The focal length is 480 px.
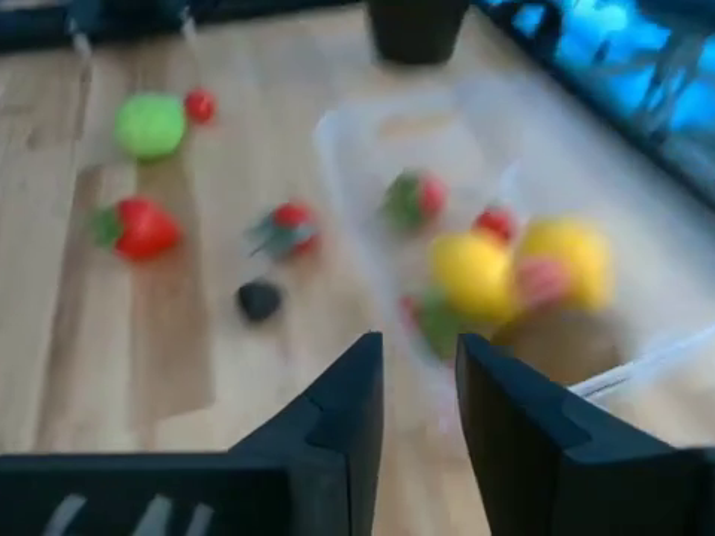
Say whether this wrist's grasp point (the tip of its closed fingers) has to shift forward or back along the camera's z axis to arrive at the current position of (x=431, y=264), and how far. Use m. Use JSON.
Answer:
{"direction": "forward", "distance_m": 0.155}

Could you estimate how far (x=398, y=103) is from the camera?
0.423 metres

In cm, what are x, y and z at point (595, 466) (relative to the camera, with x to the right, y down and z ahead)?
(2.5, 2.1, 4.9)

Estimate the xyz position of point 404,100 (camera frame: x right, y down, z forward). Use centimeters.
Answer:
(4.2, -14.8, 42.6)

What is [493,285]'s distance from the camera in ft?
0.790

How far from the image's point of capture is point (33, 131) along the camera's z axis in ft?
1.352

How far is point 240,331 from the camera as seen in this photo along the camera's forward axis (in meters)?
0.277

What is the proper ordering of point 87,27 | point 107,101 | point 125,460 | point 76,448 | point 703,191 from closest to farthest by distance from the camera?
point 125,460 < point 76,448 < point 703,191 < point 107,101 < point 87,27

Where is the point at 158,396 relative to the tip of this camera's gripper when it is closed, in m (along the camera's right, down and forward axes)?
(-0.118, 0.047, 0.145)

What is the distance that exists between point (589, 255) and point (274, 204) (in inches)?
8.14

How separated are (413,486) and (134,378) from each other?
155 mm

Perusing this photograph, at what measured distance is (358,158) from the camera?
37.3 centimetres

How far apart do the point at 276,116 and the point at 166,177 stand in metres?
0.107

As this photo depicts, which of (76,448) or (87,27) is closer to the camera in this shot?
(76,448)

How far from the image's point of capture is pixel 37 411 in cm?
25.1

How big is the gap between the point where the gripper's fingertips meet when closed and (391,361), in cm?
15.4

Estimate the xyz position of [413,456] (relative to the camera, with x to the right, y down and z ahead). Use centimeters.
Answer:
(2.7, 8.9, 22.6)

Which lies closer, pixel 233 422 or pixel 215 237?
pixel 233 422

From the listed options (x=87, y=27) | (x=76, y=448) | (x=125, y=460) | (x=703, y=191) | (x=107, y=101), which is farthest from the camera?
(x=87, y=27)

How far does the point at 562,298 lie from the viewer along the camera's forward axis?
0.238 metres

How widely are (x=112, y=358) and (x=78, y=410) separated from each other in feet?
0.102

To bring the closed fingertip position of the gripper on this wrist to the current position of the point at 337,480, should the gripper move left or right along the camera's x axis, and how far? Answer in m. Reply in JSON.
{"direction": "left", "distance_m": 0.018}

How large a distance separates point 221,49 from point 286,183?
0.230 meters

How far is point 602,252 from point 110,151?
0.365 metres

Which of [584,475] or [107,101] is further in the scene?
[107,101]

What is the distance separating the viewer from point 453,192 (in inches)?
13.41

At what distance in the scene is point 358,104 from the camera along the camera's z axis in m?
0.423
